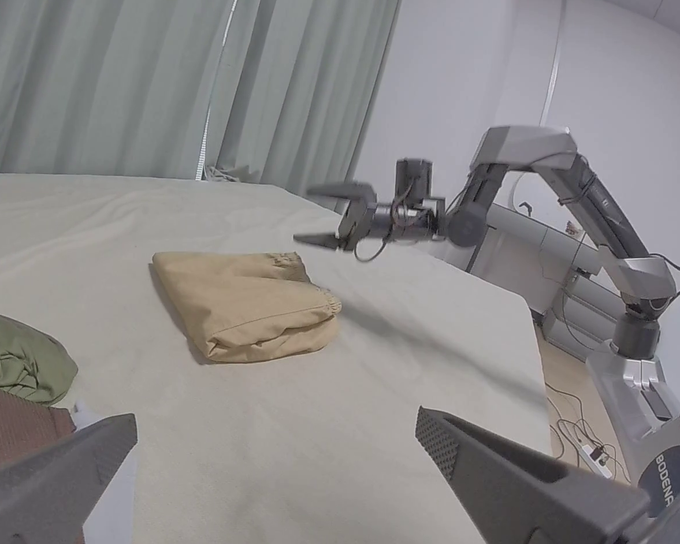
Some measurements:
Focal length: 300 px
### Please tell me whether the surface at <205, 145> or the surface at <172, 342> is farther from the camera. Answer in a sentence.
For the surface at <205, 145> versus the surface at <172, 342>, the deeper object is the surface at <205, 145>.

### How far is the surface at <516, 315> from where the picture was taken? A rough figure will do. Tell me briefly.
The surface at <516, 315> is at a depth of 0.93 m.

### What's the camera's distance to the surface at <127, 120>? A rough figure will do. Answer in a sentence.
Along the camera's viewing axis, the surface at <127, 120> is 0.88 m out.

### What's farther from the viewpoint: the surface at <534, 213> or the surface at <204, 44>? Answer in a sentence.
Ranking the surface at <534, 213> and the surface at <204, 44> by depth, the farther comes out as the surface at <534, 213>.

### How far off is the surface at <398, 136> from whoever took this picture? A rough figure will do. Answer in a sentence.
The camera sees the surface at <398, 136> at a depth of 2.17 m.

